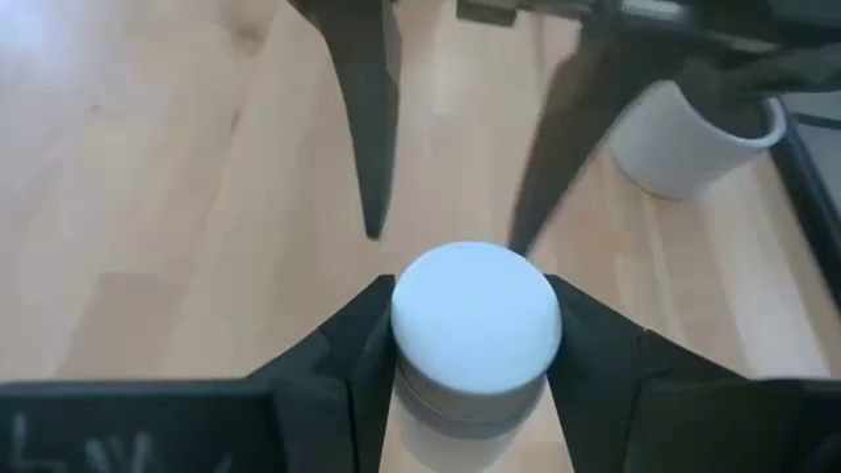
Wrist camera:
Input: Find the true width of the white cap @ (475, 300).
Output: Roughly 0.034 m.
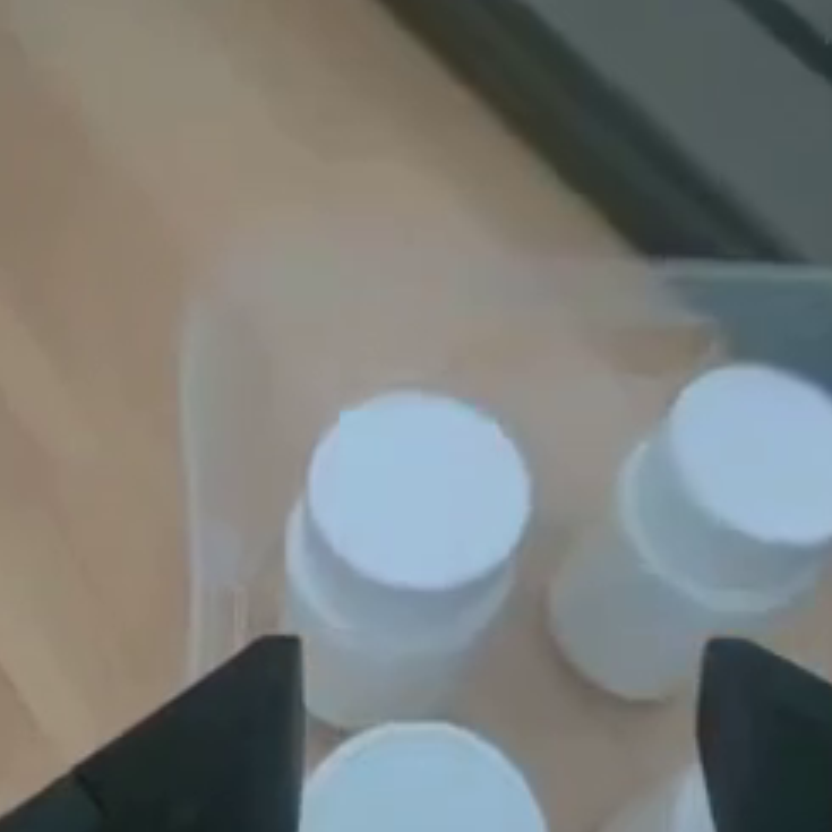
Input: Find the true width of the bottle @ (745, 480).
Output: Roughly 0.037 m.
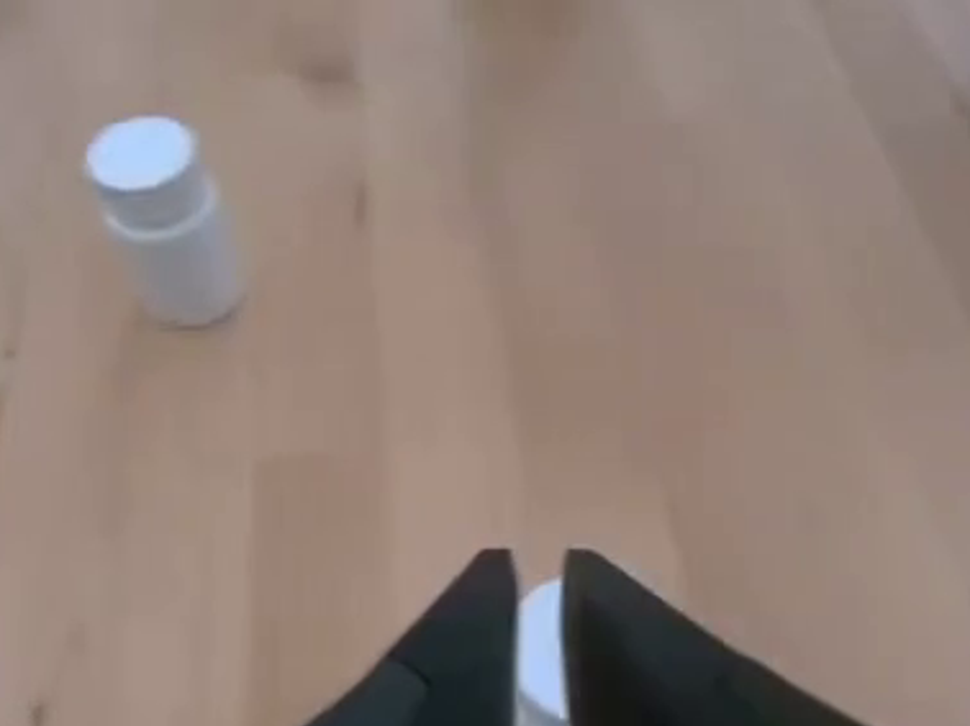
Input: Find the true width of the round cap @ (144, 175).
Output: Roughly 0.032 m.
